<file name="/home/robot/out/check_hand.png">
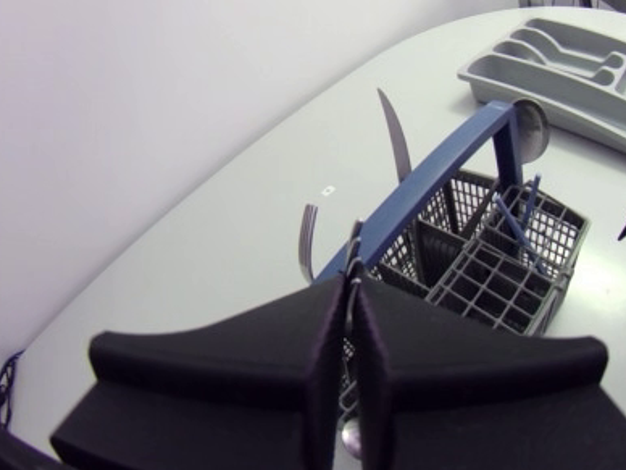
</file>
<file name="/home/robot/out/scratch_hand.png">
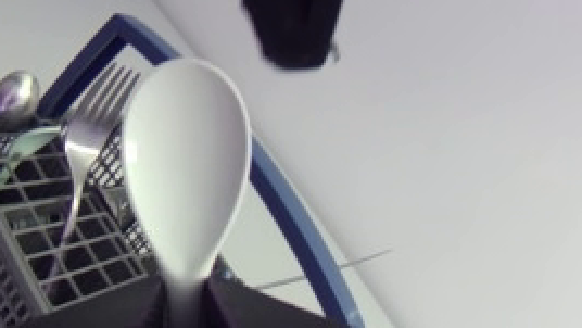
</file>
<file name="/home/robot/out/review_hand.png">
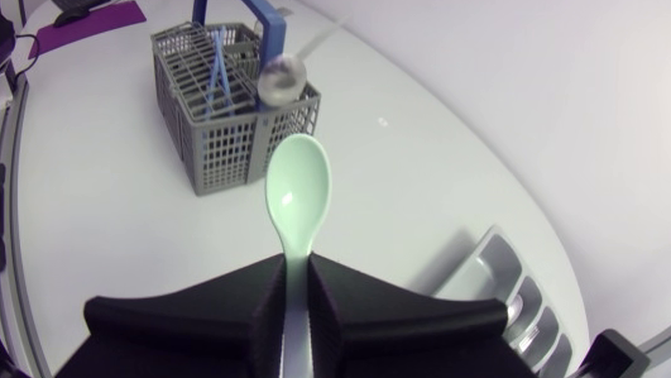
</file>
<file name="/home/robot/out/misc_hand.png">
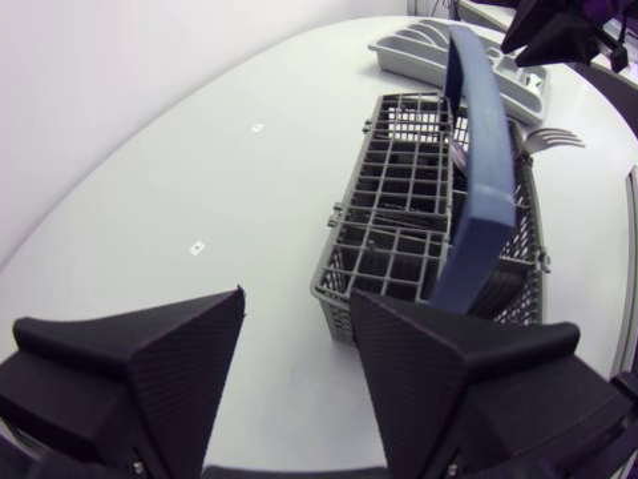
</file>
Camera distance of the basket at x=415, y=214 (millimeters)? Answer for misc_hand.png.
Approx. 196 mm.

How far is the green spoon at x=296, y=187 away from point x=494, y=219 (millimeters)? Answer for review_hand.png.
Approx. 493 mm.

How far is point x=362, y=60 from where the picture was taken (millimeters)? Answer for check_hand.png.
Approx. 794 mm.

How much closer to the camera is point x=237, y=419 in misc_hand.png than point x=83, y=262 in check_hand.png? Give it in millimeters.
407 mm.

